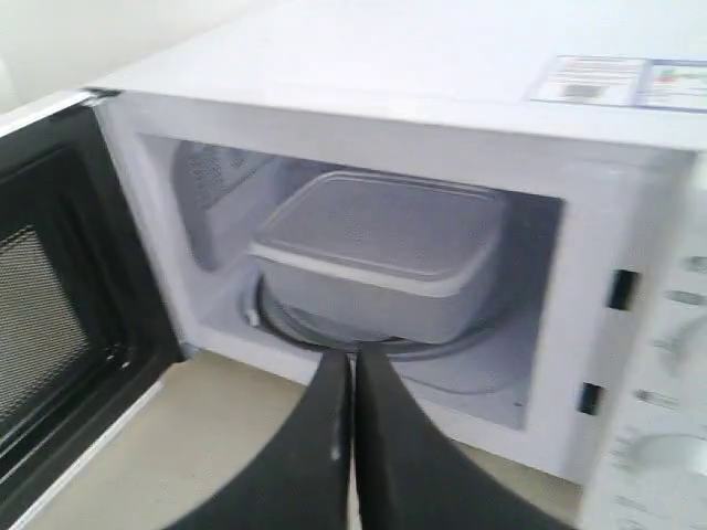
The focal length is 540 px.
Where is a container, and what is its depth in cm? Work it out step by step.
Pixel: (387, 254)
Endpoints: (256, 232), (495, 272)
Span in the image = √((495 - 256)² + (272 - 232)²) = 242 px
Physical span ≈ 19.3 cm
Depth = focal length · physical span / span in the image = 540 · 19.3 / 242 = 43.1 cm
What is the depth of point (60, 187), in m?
0.35
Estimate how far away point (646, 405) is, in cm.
24.5
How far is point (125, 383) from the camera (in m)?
0.42
